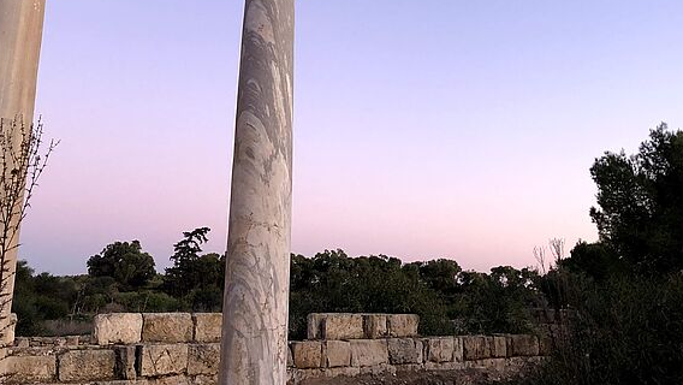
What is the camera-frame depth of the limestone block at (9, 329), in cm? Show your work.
Edges: (11, 312), (8, 345)
True size across the view ≈ 24.3 cm
Apparent size = √((11 − 8)² + (345 − 312)²) = 33 px
Focal length ≈ 730 px
Depth = focal length × true size / apparent size = 730 × 24.3 / 33 = 537.5 cm
